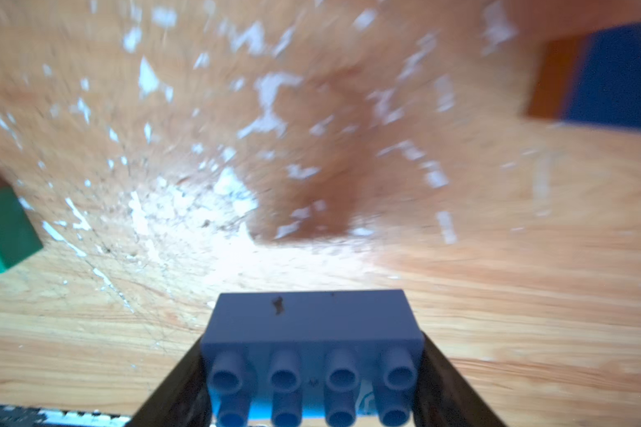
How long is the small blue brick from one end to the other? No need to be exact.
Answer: 0.06 metres
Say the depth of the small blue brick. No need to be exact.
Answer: 0.08 metres
